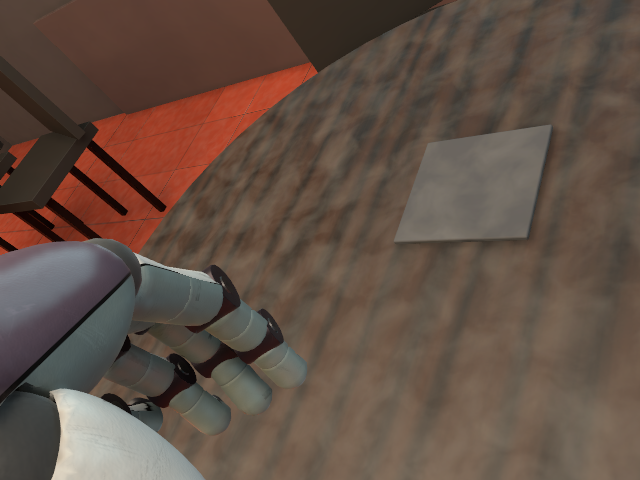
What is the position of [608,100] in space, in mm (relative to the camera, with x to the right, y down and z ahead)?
(282, -136, 579)

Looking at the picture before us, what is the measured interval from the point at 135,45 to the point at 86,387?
10.777 feet

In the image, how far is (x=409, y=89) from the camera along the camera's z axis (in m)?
0.77

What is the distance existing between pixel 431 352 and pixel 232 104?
258.0cm

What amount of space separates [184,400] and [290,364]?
0.130 ft

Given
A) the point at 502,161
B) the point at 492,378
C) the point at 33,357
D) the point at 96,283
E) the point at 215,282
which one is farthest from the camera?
the point at 502,161

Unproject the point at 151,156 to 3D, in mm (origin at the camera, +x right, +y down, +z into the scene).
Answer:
(-875, -434, 3080)

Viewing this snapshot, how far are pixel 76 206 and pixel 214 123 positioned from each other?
0.95m

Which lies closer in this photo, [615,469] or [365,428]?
[615,469]

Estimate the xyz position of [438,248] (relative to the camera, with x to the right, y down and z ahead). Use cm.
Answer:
(11.7, 0.8, 58.4)

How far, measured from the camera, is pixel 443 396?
19.11 inches

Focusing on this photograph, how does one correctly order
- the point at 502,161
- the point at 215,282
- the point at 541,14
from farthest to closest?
the point at 541,14, the point at 502,161, the point at 215,282

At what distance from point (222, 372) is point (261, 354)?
0.061ft

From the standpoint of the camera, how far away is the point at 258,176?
2.787ft

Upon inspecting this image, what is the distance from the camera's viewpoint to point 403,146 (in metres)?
0.71

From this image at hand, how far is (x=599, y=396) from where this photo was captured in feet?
1.38

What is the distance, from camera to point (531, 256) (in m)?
0.52

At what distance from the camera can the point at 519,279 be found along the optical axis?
0.51 m

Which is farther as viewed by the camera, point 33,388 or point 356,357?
point 356,357

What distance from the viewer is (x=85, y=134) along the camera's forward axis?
7.615ft

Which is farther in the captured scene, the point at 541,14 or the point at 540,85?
the point at 541,14

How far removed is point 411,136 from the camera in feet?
2.34

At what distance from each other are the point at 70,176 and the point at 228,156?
116.54 inches
